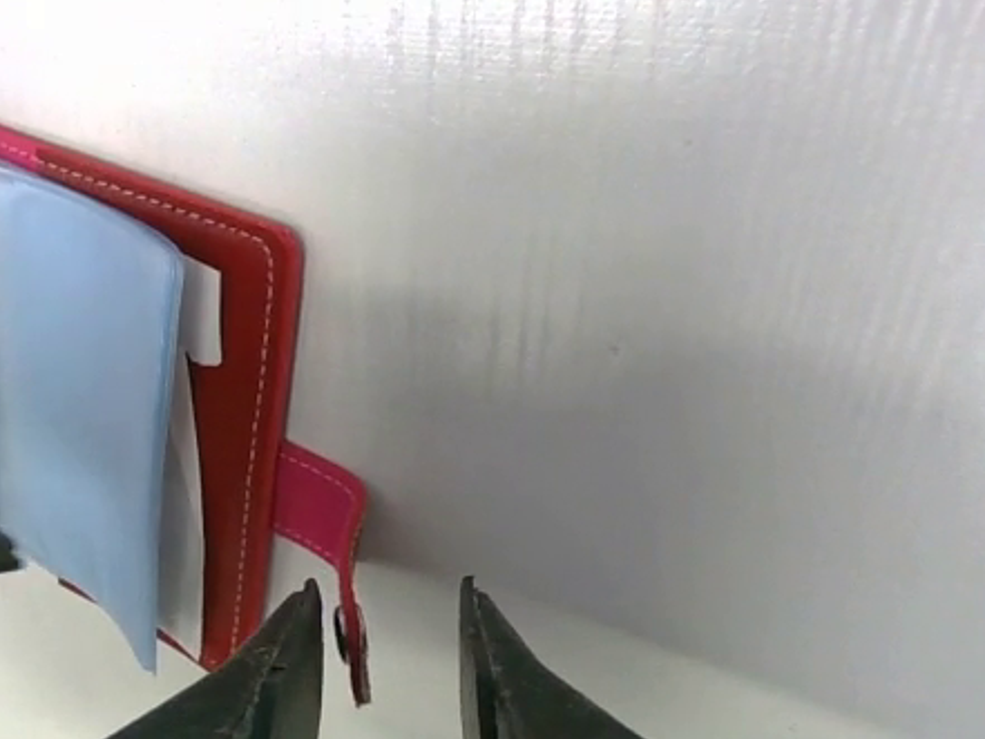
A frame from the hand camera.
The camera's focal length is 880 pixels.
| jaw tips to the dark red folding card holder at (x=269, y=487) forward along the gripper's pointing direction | 3 cm |
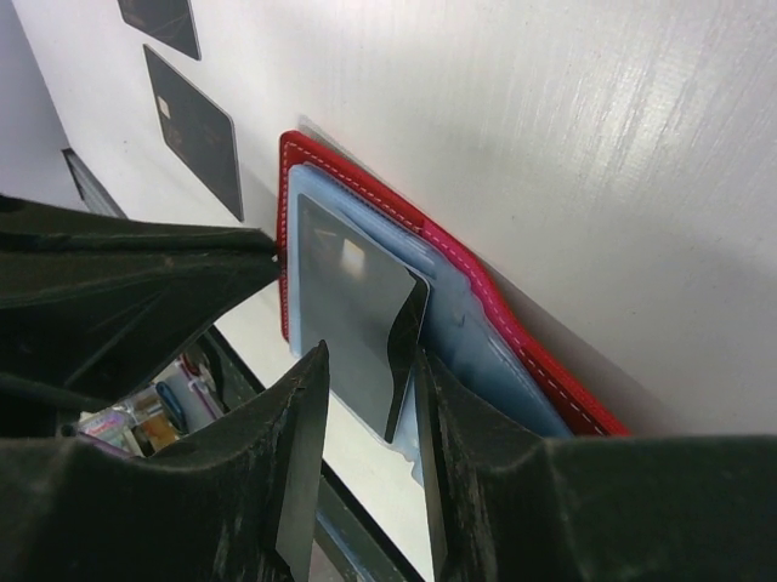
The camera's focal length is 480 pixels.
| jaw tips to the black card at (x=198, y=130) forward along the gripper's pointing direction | 12 cm |
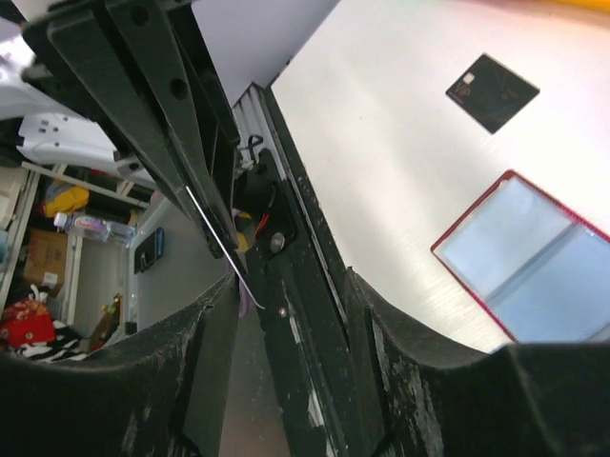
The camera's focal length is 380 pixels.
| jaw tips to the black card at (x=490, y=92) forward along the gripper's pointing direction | 26 cm |
